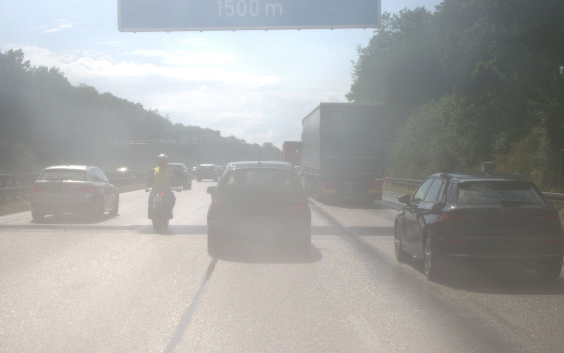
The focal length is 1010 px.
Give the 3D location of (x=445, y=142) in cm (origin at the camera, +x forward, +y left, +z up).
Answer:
(6380, -1051, 191)

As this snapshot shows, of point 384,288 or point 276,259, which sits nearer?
point 384,288

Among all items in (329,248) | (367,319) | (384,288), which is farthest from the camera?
(329,248)

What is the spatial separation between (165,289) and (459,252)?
3714 mm

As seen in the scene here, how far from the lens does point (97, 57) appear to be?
101 feet

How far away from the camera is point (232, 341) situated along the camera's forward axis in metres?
8.82

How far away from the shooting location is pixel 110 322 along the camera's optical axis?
9.63m

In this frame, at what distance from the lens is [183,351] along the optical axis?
8.39m

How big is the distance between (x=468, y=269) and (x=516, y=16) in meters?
29.0

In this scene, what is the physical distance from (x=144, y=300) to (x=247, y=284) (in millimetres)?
1812

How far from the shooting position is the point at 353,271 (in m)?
14.7

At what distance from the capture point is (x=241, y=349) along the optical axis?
8391mm

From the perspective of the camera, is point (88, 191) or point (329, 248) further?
point (88, 191)

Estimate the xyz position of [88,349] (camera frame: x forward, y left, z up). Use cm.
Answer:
(835, 159, -145)

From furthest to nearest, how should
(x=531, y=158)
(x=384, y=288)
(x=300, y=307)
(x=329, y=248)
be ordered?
(x=531, y=158)
(x=329, y=248)
(x=384, y=288)
(x=300, y=307)

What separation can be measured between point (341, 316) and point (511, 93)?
164 feet

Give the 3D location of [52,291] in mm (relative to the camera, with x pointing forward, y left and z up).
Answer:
(12048, 2724, -1414)

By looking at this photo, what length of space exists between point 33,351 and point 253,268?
716cm

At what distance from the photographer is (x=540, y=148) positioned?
49.3 meters

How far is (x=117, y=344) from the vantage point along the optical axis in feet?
28.1

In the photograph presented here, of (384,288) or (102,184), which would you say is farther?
(102,184)

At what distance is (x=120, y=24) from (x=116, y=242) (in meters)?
13.1

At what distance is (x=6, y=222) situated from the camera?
25.4 m
